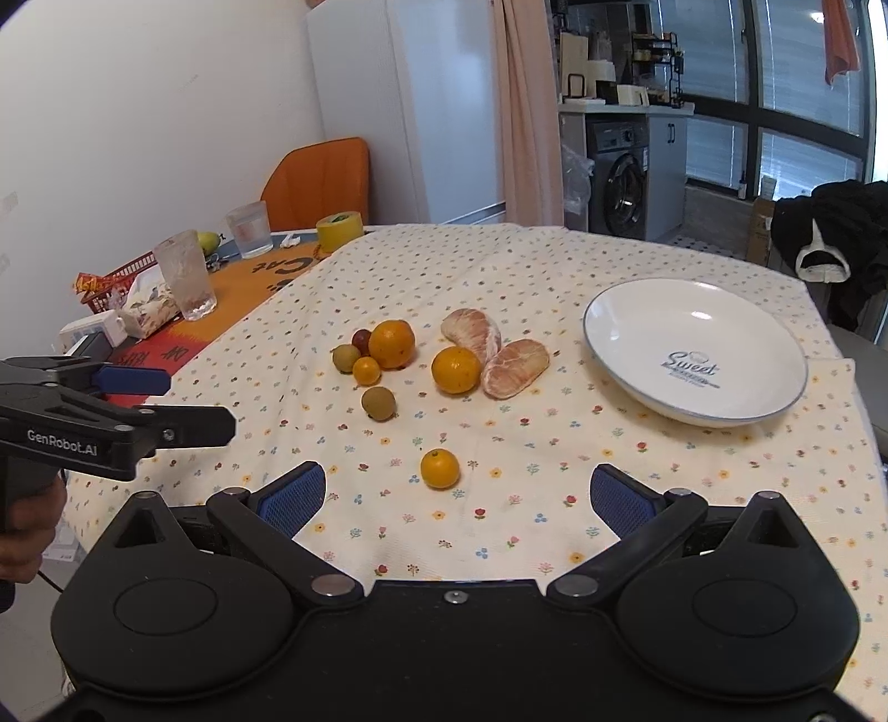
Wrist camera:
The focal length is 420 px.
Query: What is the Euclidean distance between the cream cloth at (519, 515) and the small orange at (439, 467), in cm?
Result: 5.9 cm
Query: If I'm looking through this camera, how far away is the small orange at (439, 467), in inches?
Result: 10.1 in
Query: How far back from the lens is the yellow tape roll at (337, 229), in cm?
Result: 64.7 cm
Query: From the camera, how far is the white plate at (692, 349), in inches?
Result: 13.4 in
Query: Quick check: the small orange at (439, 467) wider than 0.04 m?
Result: Nope
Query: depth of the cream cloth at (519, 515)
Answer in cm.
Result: 24.0 cm
